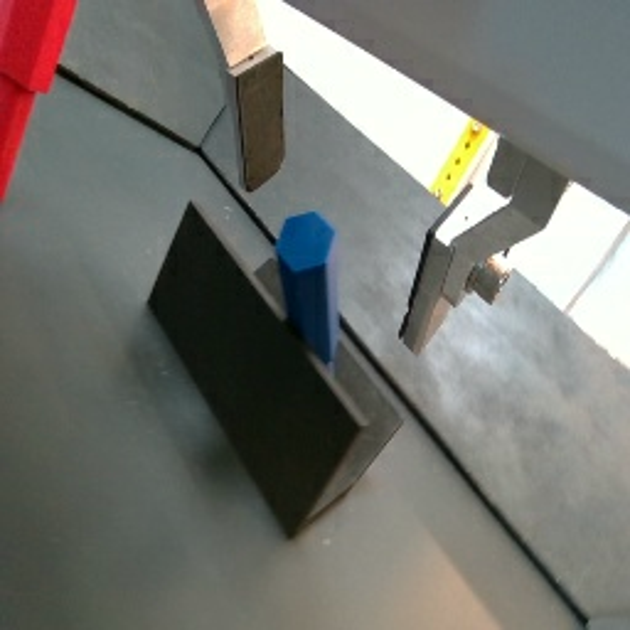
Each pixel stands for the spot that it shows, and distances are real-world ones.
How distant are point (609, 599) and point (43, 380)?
0.39 meters

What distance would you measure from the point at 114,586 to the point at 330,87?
0.71m

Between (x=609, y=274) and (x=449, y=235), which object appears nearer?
(x=449, y=235)

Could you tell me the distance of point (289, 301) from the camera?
6.07 inches

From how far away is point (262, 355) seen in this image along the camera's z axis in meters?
0.17

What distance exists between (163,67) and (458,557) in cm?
48.7

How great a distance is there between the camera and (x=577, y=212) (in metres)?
0.49

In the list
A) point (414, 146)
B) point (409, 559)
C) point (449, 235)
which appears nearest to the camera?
point (449, 235)

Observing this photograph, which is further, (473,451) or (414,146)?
(414,146)

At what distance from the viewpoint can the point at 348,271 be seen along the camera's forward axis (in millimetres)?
432

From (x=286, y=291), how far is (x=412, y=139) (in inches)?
22.33

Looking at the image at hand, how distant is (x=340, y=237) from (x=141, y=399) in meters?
0.33

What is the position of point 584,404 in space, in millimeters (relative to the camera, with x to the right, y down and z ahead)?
(266, 63, 366)

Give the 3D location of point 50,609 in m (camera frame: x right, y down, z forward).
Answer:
(-0.061, 0.052, 0.091)

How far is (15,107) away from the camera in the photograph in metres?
0.17

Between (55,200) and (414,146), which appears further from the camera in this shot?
(414,146)

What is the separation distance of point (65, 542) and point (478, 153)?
0.56 m

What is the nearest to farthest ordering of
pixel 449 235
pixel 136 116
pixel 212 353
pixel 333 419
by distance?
pixel 449 235 → pixel 333 419 → pixel 212 353 → pixel 136 116

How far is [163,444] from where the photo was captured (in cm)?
14.7

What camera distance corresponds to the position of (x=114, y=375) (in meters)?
0.15

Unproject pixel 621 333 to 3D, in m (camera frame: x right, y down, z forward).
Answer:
(0.546, 0.020, 0.664)

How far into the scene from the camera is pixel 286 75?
60.2cm

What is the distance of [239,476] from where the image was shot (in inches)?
6.42
